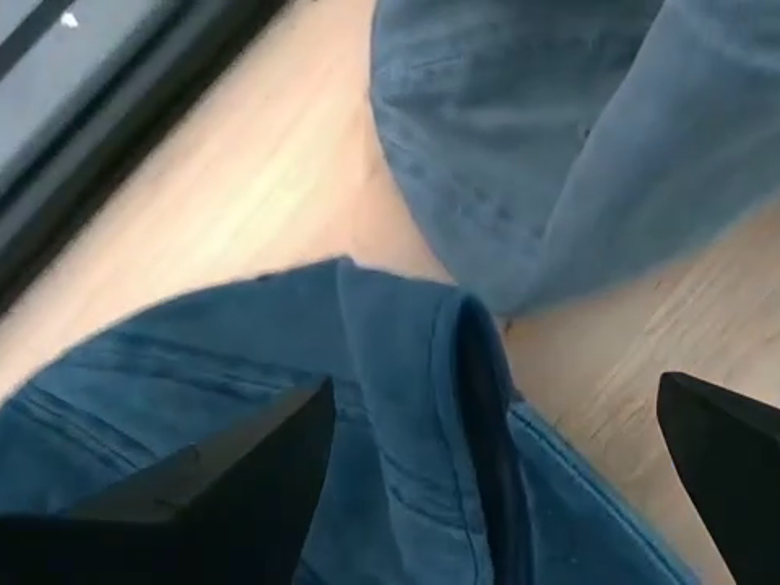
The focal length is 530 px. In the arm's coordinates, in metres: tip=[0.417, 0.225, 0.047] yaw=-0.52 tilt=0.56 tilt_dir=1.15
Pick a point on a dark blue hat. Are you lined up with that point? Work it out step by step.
Dark blue hat: pixel (403, 439)
Where the gripper would land: (489, 390)
Error right in the image ≈ -0.019 m
Error up in the image ≈ -0.011 m
Image right, in the arm's axes = (cos(yaw), sin(yaw)) = (cos(-0.52), sin(-0.52)) = (0.868, -0.497)
Image up, in the arm's axes = (-sin(yaw), cos(yaw)) = (0.497, 0.868)
Move = error right × image right + error up × image up = -0.019 × (0.868, -0.497) + (-0.011) × (0.497, 0.868) = (-0.022, 0.000) m
Target = tip + move = (0.417, 0.225) + (-0.022, 0.000) = (0.395, 0.225) m
Distance to move = √((-0.022)² + 0.000²) = 0.022 m
Lined up (within 0.02 m)? 0.022 ≥ 0.02, so no
